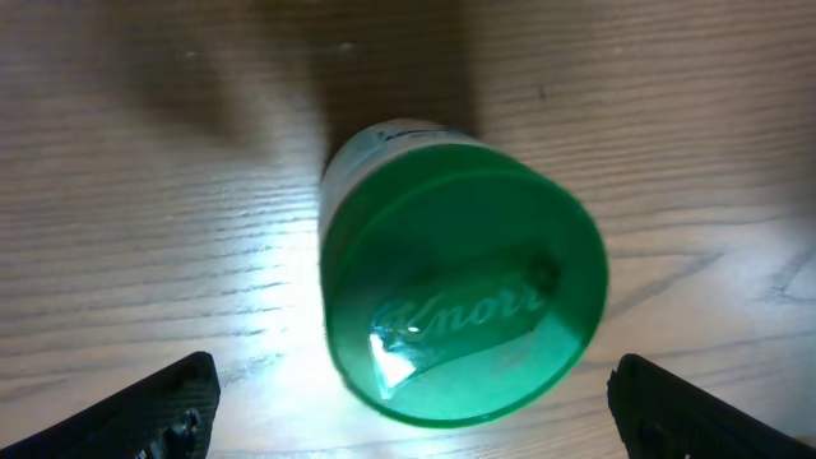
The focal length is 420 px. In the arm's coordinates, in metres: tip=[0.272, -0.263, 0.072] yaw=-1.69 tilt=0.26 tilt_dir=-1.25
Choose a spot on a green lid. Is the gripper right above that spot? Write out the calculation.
Green lid: pixel (463, 259)
Going straight down, the gripper lands at: (406, 376)
Offset right in the image ~ 0.010 m
Offset up in the image ~ 0.030 m
Image right, in the arm's axes = (cos(yaw), sin(yaw)) = (cos(-1.69), sin(-1.69)) = (-0.119, -0.993)
Image up, in the arm's axes = (-sin(yaw), cos(yaw)) = (0.993, -0.119)
Move = offset right * image right + offset up * image up = 0.010 * (-0.119, -0.993) + 0.030 * (0.993, -0.119) = (0.029, -0.013) m
Goal = tip + move = (0.272, -0.263) + (0.029, -0.013) = (0.301, -0.276) m
Distance to move = sqrt(0.029**2 + (-0.013)**2) = 0.032 m
Lined up (within 0.02 m)? 0.032 >= 0.02, so no
